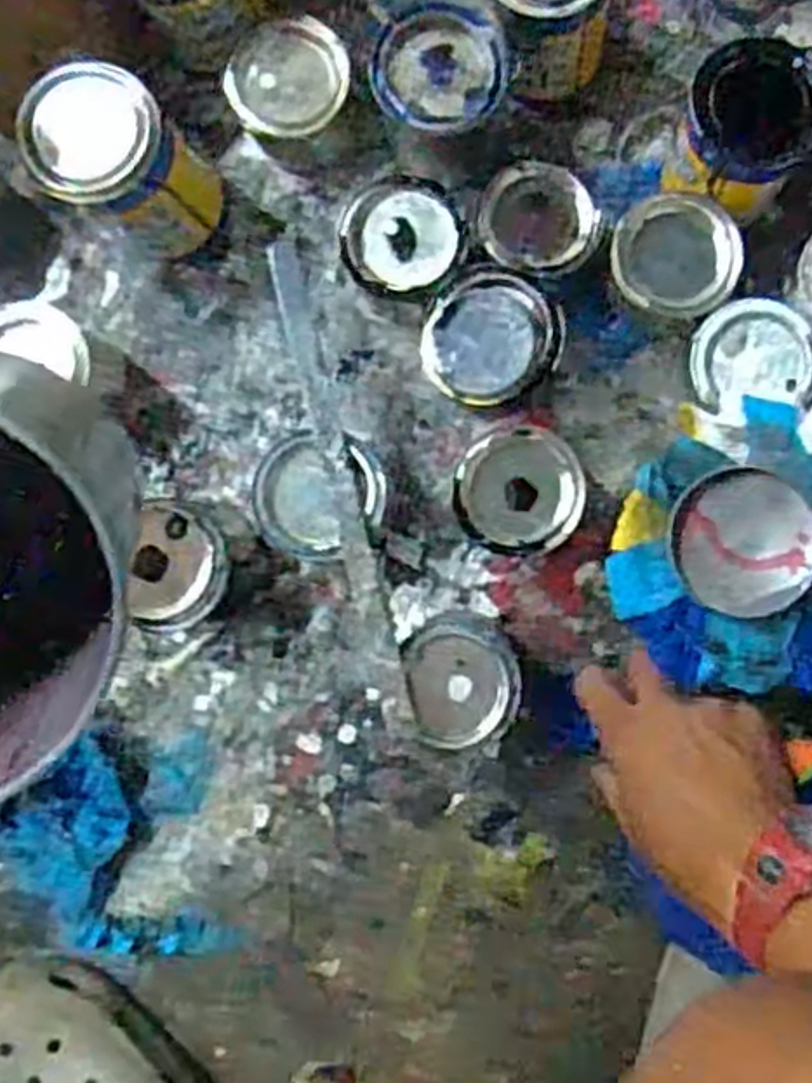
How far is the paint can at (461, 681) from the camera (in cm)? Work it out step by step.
Opposite edges: (461, 611), (461, 751)
Real size ≈ 8.0 cm
Size in the image = 751 - 611 = 140 px
Focal length ≈ 1110 px
Distance from the camera = focal length × real size / size in the image = 1110 × 8.0 / 140 = 63.4 cm
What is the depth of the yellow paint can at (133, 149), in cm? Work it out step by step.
Opposite edges: (42, 76), (191, 254)
Real size ≈ 13.2 cm
Size in the image = √((191 - 42)² + (254 - 76)²) = 232 px
Distance from the camera = focal length × real size / size in the image = 1110 × 13.2 / 232 = 63.2 cm
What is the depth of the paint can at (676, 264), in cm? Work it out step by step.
Opposite edges: (608, 257), (744, 257)
Real size ≈ 8.2 cm
Size in the image = 744 - 608 = 136 px
Distance from the camera = focal length × real size / size in the image = 1110 × 8.2 / 136 = 66.9 cm
